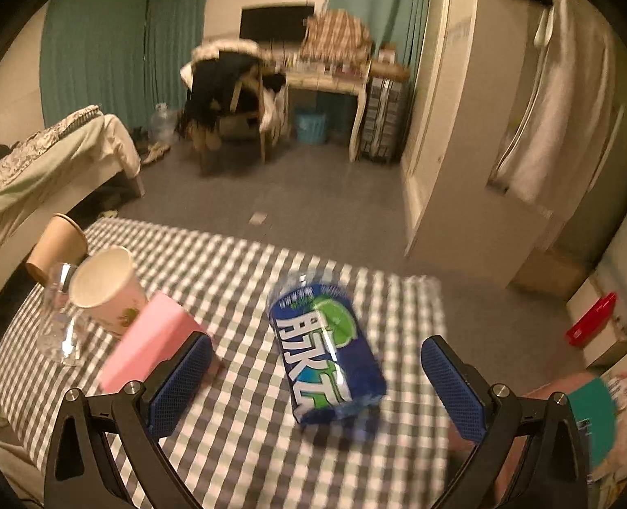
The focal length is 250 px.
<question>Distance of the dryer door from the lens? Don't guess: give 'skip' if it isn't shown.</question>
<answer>skip</answer>
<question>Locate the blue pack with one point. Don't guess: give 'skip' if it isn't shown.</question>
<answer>327,352</answer>
